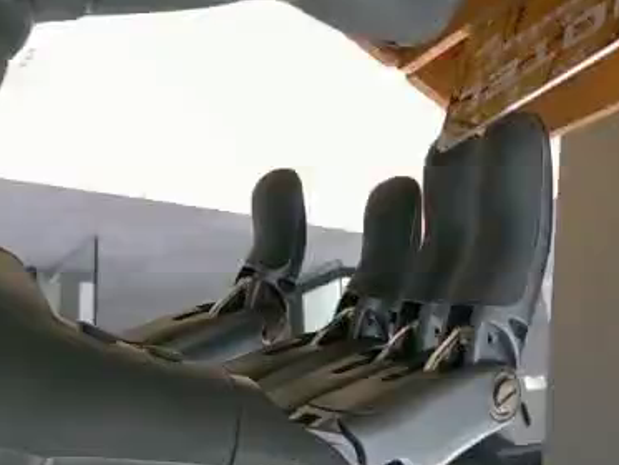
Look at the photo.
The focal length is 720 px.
Need depth of the point at <244, 57> from the camera.
It's 39.0 centimeters away.

How much distance separates the camera from the point at <599, 352>?
25.3 centimeters or so.

How much distance separates the camera from the point at <591, 334>?
Roughly 26.0 centimeters.

From the camera's point of view, which is nearer: the point at <87, 263> or the point at <19, 205>?
The nearer one is the point at <19, 205>.

Please tell me the depth of the point at <218, 123> as seen from the camera.
About 47.4 centimeters.

Depth estimate for the point at <158, 53>, please.
The depth is 38.7 centimeters.

